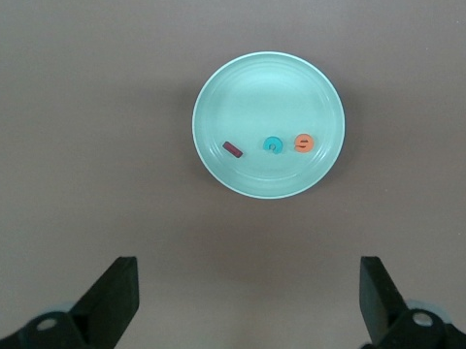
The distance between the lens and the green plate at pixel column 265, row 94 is 49.8 cm.
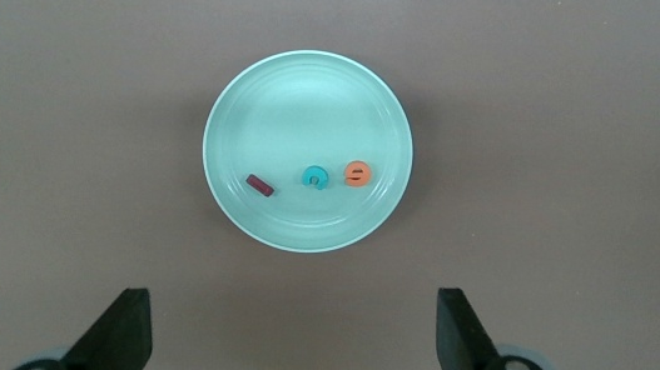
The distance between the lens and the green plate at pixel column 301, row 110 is 47.0 cm.
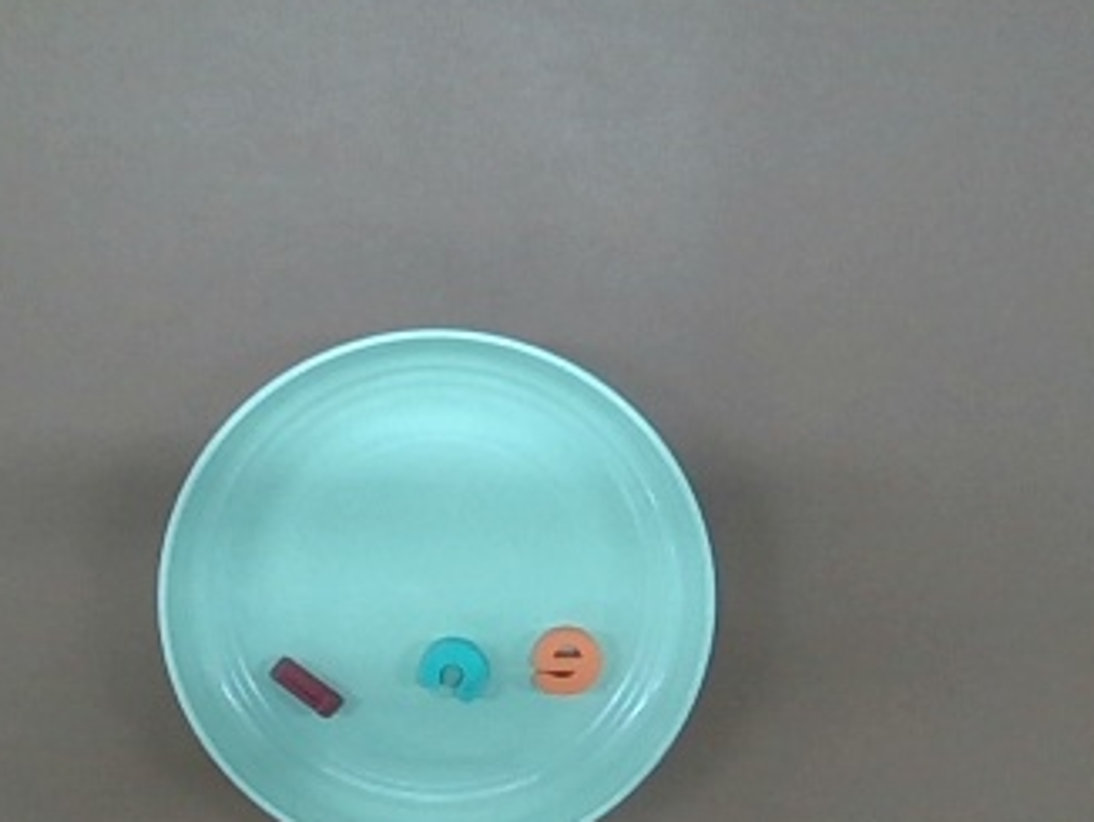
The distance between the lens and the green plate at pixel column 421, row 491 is 47.5 cm.
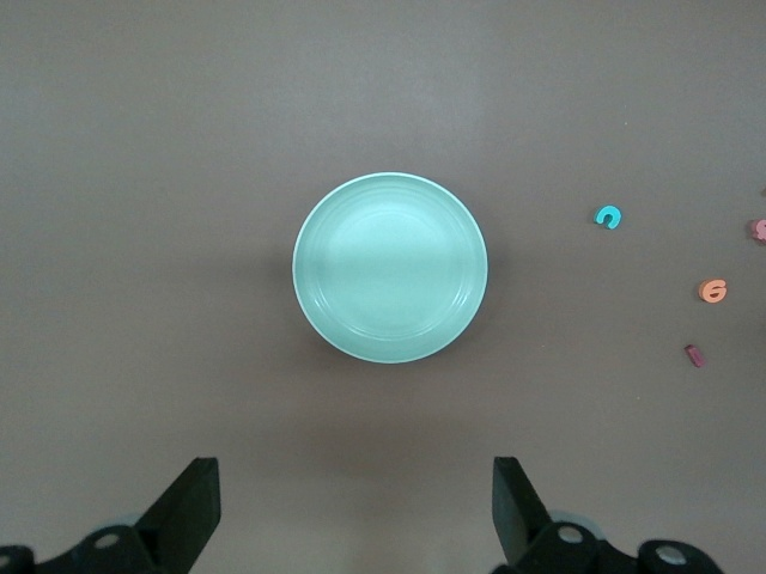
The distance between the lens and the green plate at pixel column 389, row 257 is 48.8 cm.
